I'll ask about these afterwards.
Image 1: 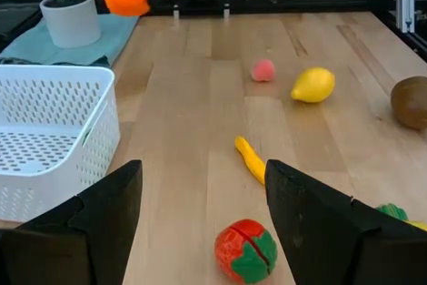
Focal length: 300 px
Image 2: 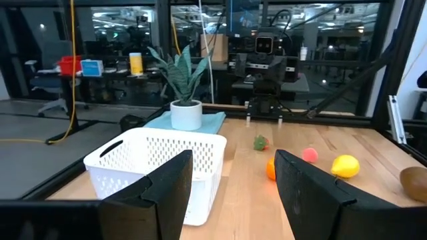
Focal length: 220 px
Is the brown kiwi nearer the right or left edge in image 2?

Right

